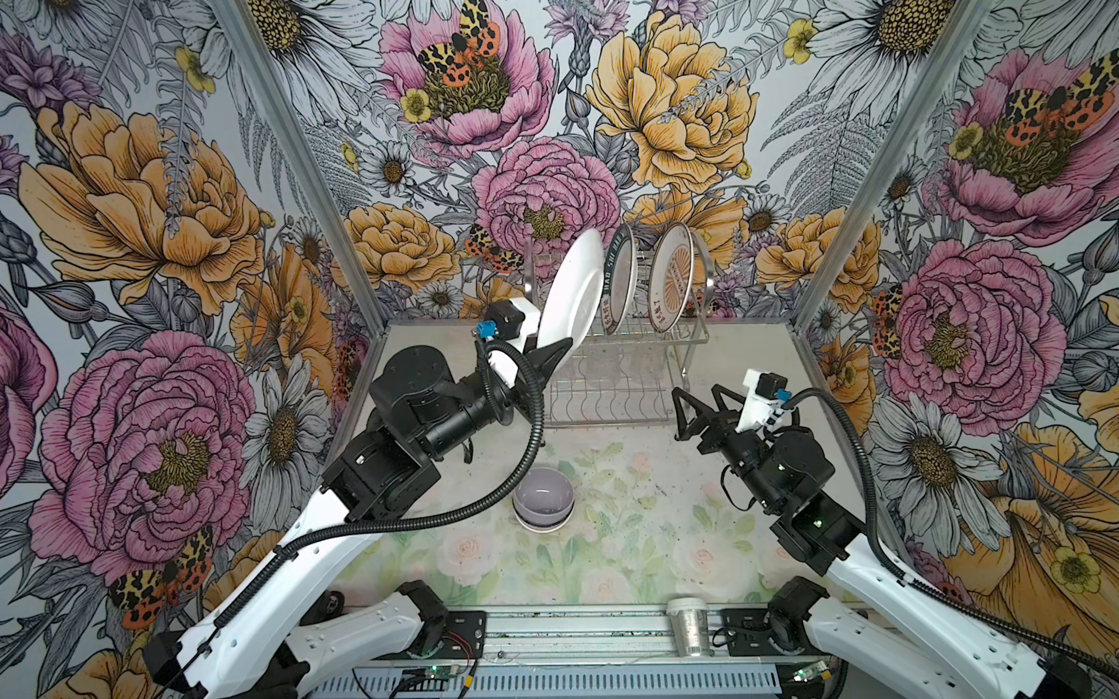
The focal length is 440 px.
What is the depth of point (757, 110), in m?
0.877
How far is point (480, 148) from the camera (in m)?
0.933
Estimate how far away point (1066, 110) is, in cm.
60.9
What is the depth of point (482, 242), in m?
1.097
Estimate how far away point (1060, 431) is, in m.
0.617
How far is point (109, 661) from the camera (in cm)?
53.9
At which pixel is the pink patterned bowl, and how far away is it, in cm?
(533, 528), 80.7 cm
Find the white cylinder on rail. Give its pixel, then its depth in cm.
(690, 625), 72.2 cm
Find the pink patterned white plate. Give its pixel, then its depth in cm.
(668, 275), 86.3 cm
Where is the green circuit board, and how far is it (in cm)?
(436, 672), 71.6 cm
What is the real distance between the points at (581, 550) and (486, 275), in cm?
71.6
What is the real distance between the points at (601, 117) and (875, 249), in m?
0.670
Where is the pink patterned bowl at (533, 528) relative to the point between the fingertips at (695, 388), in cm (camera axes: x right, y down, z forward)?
-26.9, 26.0, 9.3
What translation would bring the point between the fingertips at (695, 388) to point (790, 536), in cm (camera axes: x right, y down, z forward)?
7.2, 17.4, -16.4
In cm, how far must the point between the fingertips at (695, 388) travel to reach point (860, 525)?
27.9
